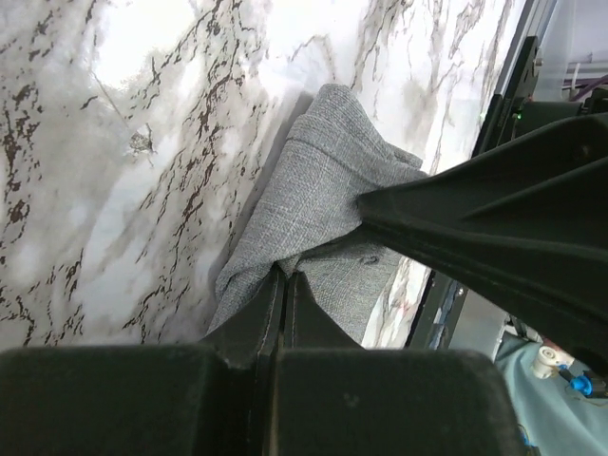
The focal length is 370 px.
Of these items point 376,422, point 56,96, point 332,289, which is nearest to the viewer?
point 376,422

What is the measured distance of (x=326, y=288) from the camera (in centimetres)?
15.7

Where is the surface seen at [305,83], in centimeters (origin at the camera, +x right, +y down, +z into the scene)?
(0.0, -5.9, 14.6)

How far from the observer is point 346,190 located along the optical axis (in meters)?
0.14

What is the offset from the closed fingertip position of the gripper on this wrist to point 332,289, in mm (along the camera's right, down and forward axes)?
(17, 5, 10)

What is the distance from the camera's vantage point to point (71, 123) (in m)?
0.09

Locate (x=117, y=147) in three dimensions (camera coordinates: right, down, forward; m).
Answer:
(-0.049, -0.022, 0.096)

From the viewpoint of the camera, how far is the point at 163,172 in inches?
4.26

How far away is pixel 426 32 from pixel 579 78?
1.929 feet

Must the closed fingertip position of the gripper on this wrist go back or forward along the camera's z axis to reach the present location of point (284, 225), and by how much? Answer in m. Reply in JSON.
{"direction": "back", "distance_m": 0.021}

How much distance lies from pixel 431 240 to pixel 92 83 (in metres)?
0.10

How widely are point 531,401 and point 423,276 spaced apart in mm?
885

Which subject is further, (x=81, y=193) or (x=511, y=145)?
(x=511, y=145)

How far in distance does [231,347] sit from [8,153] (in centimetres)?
6.4

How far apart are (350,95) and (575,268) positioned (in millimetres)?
90

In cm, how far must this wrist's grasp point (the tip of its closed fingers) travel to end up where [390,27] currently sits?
13.5

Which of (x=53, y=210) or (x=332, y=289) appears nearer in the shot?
(x=53, y=210)

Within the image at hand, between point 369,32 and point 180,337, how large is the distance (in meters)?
0.15

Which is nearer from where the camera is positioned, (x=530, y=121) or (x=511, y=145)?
(x=511, y=145)

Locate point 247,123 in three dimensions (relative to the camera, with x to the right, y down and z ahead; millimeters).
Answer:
(-20, -38, 128)

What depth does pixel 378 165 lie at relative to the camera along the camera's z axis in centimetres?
14.0

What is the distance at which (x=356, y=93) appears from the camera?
17.5cm

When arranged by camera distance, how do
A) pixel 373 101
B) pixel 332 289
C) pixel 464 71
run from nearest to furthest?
pixel 332 289, pixel 373 101, pixel 464 71

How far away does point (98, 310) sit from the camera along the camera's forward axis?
102mm

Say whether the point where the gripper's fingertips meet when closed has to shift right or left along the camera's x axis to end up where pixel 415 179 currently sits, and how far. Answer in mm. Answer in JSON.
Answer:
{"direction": "right", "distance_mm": 49}

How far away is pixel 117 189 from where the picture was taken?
0.324 ft

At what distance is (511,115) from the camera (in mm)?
376
